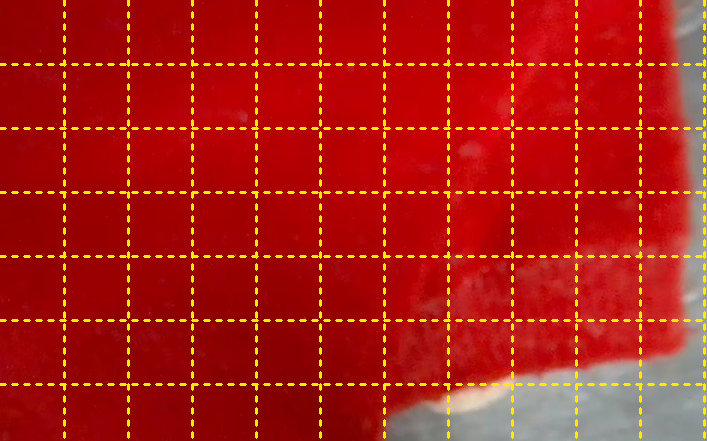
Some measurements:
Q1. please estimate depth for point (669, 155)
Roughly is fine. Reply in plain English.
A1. Relative to the camera, point (669, 155) sits at a depth of 0.07m.

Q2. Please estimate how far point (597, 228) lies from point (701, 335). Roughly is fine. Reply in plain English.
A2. As the crow flies, point (597, 228) to point (701, 335) is 0.03m.

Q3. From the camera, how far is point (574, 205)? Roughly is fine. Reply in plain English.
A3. The range from the camera to point (574, 205) is 0.07m.

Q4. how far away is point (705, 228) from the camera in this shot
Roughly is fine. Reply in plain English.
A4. The picture puts point (705, 228) at a depth of 0.08m.

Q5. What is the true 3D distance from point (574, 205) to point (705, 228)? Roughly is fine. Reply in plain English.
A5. Point (705, 228) lies at a distance from point (574, 205) of about 0.02m.

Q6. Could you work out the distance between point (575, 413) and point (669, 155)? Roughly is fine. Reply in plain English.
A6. The estimated distance from point (669, 155) to point (575, 413) is 0.04m.

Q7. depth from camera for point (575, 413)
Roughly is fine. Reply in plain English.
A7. The estimated depth of point (575, 413) from the camera is 0.09m.

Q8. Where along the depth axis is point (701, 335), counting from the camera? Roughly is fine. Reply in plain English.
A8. The picture puts point (701, 335) at a depth of 0.09m.

